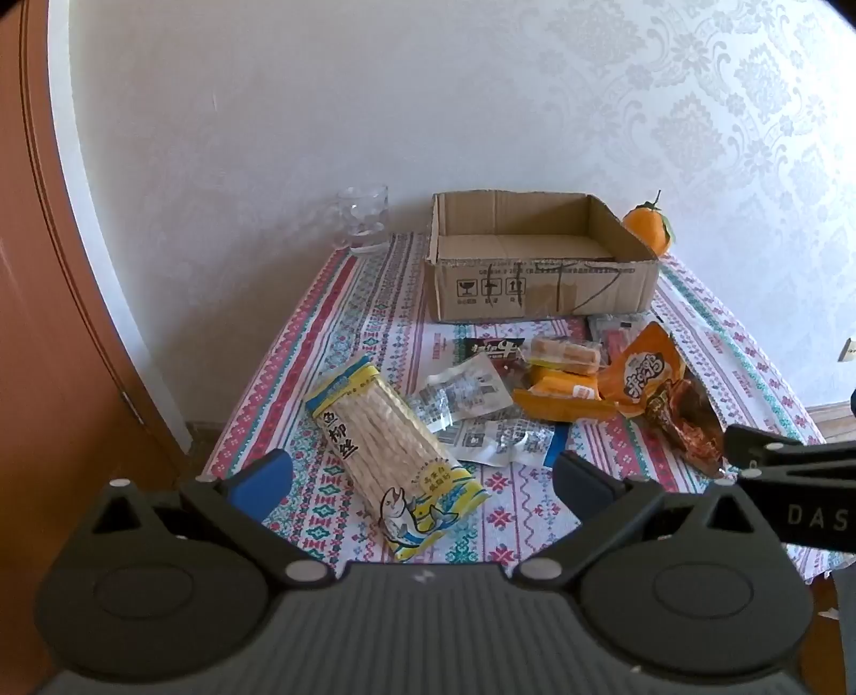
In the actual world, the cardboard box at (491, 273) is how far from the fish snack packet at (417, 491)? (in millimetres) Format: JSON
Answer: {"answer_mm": 226}
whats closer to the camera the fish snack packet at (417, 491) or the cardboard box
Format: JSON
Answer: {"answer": "fish snack packet"}
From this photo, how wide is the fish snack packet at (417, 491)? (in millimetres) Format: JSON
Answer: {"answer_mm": 64}
